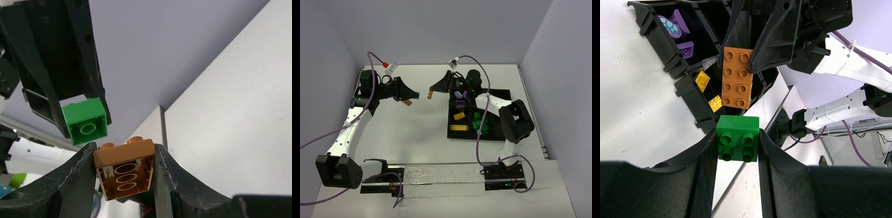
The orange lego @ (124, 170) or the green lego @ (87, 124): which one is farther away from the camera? green lego
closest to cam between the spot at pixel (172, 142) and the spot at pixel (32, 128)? spot at pixel (172, 142)
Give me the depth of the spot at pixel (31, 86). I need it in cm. 23.6
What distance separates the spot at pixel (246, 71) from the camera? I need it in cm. 52.7
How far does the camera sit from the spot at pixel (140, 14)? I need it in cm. 63.7
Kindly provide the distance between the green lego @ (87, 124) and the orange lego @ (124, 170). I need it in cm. 7.3
